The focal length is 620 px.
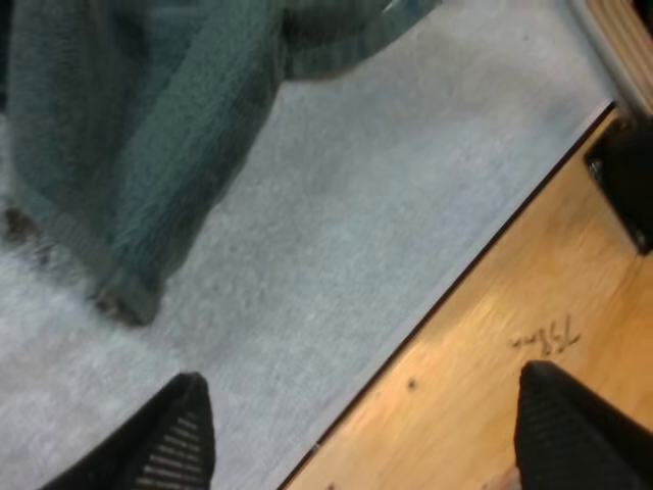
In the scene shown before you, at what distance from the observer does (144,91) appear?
0.264 m

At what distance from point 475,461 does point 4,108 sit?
265 millimetres

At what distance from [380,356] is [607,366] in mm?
181

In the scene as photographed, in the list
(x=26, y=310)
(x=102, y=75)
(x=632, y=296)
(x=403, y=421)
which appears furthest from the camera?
(x=632, y=296)

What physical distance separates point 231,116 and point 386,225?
0.101m

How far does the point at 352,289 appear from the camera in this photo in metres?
0.306

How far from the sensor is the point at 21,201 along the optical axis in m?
0.222

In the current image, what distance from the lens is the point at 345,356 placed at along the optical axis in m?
0.293

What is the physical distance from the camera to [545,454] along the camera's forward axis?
9.5 centimetres

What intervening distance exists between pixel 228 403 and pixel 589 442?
0.193 metres

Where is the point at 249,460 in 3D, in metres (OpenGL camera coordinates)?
(-0.036, -0.083, -0.252)

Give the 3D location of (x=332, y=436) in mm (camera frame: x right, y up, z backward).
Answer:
(-3, -80, -276)

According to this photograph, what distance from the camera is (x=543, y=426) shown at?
0.095 metres

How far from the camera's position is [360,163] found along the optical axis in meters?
0.331

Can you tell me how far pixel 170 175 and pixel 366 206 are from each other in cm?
11.1

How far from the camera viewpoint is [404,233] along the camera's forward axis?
1.104ft

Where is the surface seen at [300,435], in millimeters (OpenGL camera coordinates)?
(-17, -77, -268)

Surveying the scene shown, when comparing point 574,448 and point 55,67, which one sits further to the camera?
point 55,67

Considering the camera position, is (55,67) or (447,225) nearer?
(55,67)

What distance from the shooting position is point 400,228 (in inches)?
13.21

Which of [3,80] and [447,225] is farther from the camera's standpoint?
[447,225]

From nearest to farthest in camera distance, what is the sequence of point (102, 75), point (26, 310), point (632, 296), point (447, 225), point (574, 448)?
point (574, 448), point (26, 310), point (102, 75), point (447, 225), point (632, 296)

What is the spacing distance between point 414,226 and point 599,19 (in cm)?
27.6
